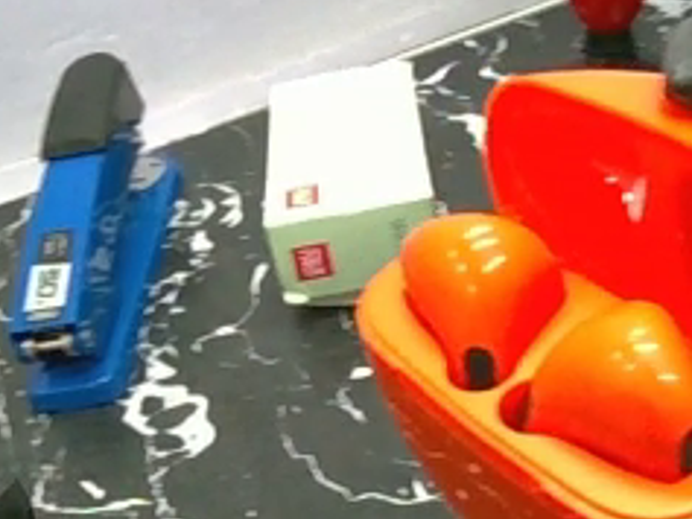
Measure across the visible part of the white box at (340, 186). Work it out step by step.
True span ~ 5.5 cm
Endpoints: (265, 201), (428, 170)
Span in pixels = sqrt((428 - 265)**2 + (201 - 170)**2) = 166 px
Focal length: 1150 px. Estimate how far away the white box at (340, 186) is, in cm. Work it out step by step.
Distance = focal length * true span / span in pixels = 1150 * 5.5 / 166 = 38.1 cm
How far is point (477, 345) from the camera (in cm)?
10.5
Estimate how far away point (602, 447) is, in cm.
9.4
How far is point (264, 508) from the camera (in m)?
0.33
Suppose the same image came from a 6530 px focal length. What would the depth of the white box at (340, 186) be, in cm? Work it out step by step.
Distance = focal length * true span / span in pixels = 6530 * 5.5 / 166 = 216.4 cm
